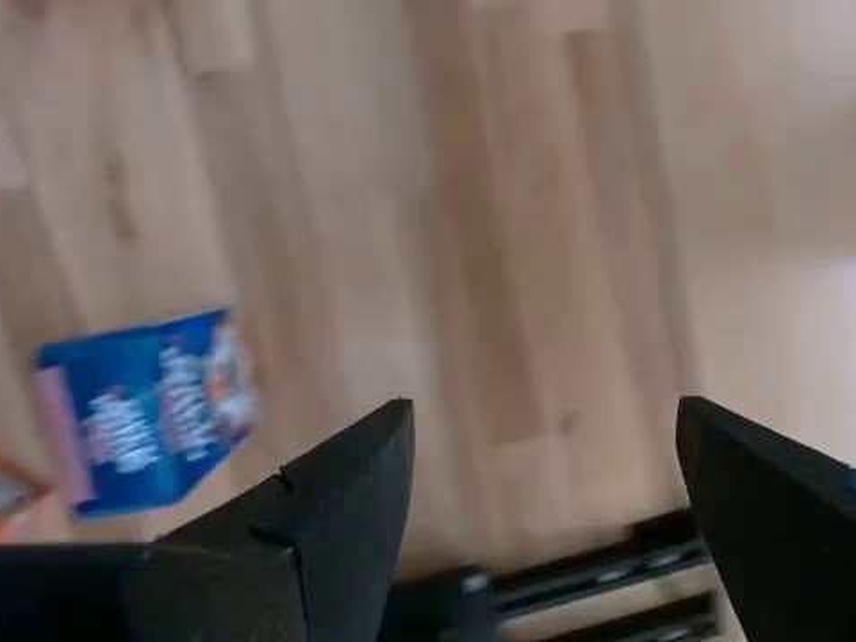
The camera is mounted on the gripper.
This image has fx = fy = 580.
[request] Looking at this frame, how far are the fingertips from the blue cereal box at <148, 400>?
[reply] about 7.6 inches
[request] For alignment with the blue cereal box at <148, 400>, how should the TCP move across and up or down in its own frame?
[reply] left by 5.9 inches, down by 2.1 inches
